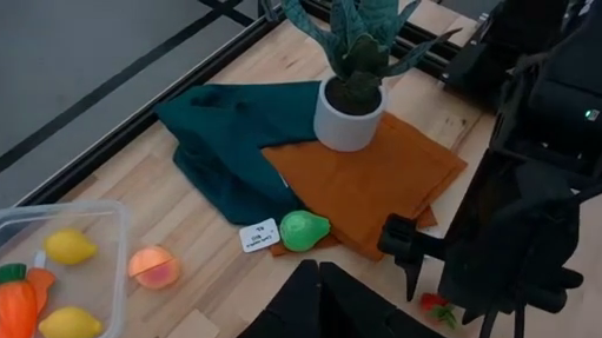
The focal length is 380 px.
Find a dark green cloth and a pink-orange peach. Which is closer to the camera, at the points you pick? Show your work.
Dark green cloth: at (223, 134), depth ≈ 52.0 cm
Pink-orange peach: at (156, 267), depth ≈ 43.8 cm
Comparison: 43.8 < 52.0
Closer to the camera: pink-orange peach
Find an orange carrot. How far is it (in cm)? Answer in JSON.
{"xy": [17, 307], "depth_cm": 41.9}
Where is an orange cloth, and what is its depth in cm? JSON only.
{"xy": [369, 177], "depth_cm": 54.8}
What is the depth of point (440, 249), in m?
0.40
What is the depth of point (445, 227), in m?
0.52
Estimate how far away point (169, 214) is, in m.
0.52
